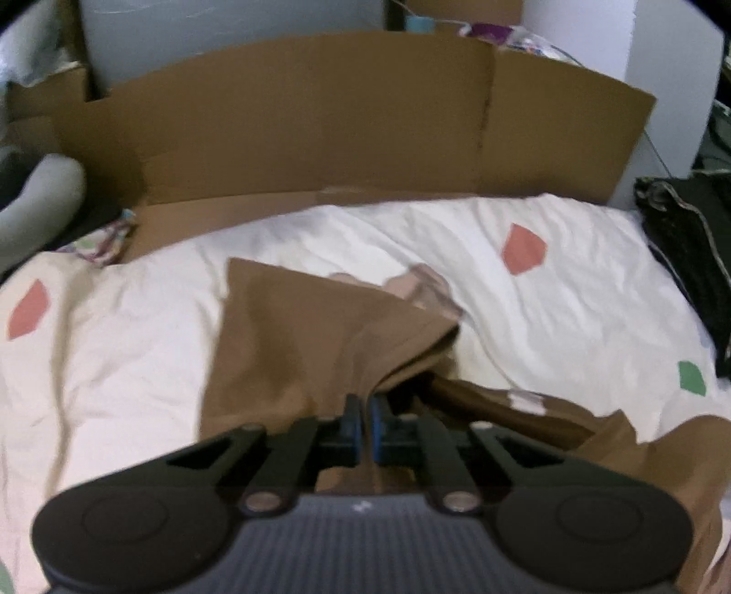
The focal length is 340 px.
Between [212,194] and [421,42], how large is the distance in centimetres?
37.7

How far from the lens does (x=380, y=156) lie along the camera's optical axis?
45.0cm

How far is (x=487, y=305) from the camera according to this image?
30.5 centimetres

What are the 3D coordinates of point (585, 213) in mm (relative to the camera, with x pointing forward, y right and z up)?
(378, 306, 147)

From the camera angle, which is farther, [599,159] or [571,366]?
[599,159]

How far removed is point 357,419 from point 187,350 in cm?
21.6

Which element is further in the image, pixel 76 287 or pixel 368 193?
pixel 368 193

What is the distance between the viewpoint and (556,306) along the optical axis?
1.001 ft

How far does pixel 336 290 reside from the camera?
0.249m

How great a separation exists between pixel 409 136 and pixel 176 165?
35.0 centimetres

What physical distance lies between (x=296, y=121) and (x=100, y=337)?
0.364 metres

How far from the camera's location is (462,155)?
44.8cm

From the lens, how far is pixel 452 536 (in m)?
0.047

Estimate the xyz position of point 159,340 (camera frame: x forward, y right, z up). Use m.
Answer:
(0.268, -0.189, -0.020)

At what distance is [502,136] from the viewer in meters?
0.376

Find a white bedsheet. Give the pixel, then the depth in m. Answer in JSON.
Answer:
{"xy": [571, 310], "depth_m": 0.302}

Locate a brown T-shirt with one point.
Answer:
[320,347]

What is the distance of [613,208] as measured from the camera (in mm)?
425
